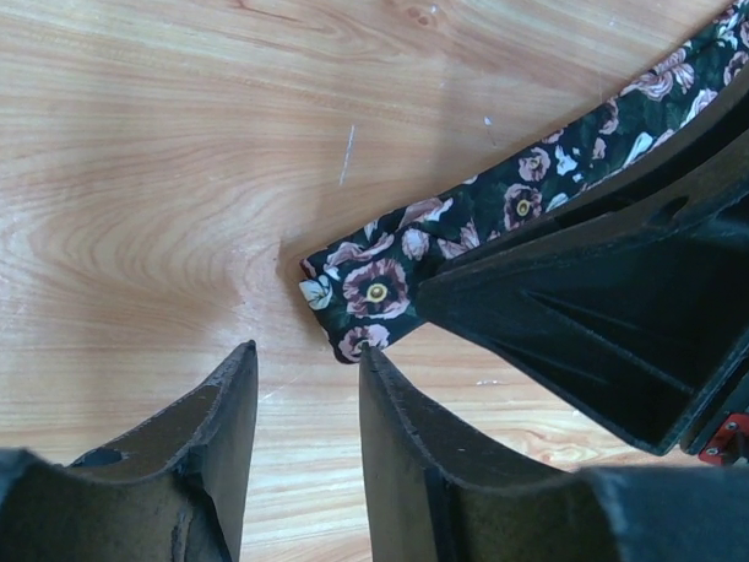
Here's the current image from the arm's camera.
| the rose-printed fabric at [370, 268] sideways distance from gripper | right 23 millimetres |
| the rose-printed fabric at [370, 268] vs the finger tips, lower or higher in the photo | higher |
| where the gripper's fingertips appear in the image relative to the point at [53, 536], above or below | above |
